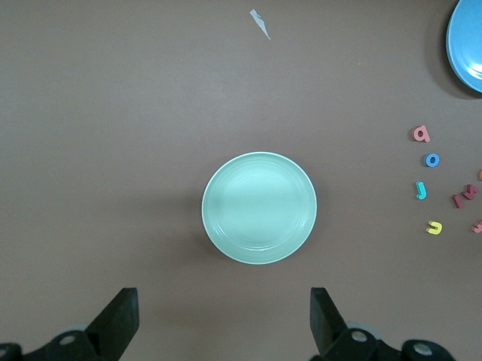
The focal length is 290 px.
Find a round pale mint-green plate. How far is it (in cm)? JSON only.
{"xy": [258, 207], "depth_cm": 51.8}
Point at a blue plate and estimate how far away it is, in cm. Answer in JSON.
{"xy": [464, 33], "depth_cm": 49.8}
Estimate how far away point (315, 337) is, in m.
0.138
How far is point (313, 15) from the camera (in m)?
0.479
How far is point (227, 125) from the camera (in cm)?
49.7
